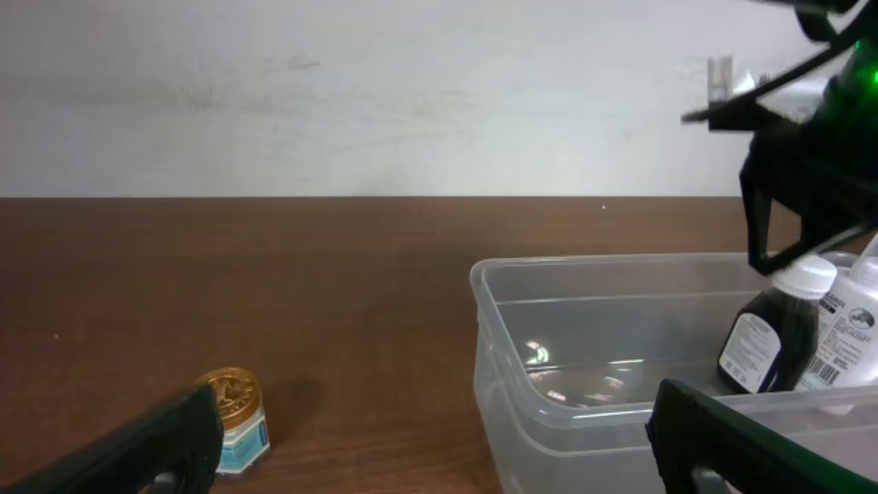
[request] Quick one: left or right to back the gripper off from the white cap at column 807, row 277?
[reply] left
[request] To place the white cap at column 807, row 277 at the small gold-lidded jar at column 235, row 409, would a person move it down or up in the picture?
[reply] down
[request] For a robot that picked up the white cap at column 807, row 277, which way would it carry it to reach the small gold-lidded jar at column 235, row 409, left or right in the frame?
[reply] left
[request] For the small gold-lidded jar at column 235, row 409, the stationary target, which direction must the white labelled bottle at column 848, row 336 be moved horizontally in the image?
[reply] left
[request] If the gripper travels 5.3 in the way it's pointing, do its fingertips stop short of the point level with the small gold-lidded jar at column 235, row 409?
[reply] No
